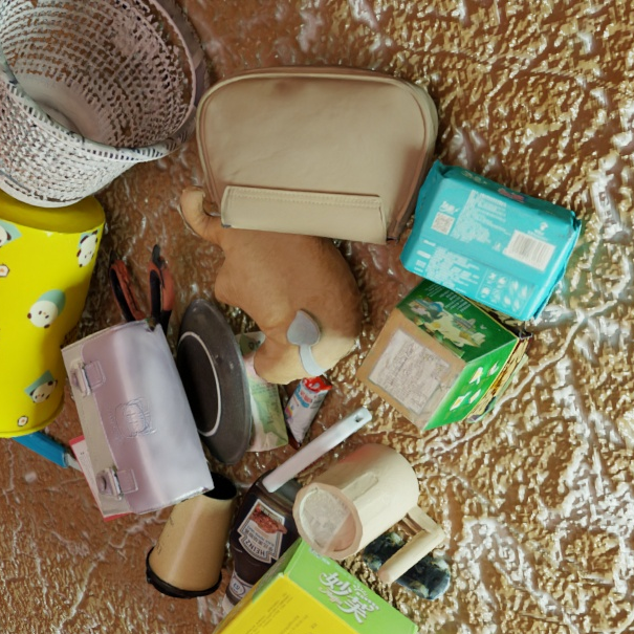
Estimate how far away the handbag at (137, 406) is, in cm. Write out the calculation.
Edge pixels: (99, 330), (156, 511)
Physical size ~ 20.5 cm
Apparent size = sqrt((156 - 99)**2 + (511 - 330)**2) = 190 px
Focal length ~ 960 px
Distance from the camera = focal length * physical size / apparent size = 960 * 20.5 / 190 = 103.6 cm
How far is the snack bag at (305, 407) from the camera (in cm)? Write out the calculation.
Edge pixels: (323, 375), (291, 437)
Physical size ~ 7.1 cm
Apparent size = sqrt((323 - 291)**2 + (437 - 375)**2) = 70 px
Distance from the camera = focal length * physical size / apparent size = 960 * 7.1 / 70 = 97.4 cm
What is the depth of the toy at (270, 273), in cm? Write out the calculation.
Edge pixels: (192, 186), (289, 381)
Physical size ~ 21.1 cm
Apparent size = sqrt((289 - 192)**2 + (381 - 186)**2) = 218 px
Distance from the camera = focal length * physical size / apparent size = 960 * 21.1 / 218 = 92.9 cm
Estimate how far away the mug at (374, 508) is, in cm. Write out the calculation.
Edge pixels: (328, 467), (411, 567)
Physical size ~ 12.5 cm
Apparent size = sqrt((411 - 328)**2 + (567 - 467)**2) = 130 px
Distance from the camera = focal length * physical size / apparent size = 960 * 12.5 / 130 = 92.3 cm
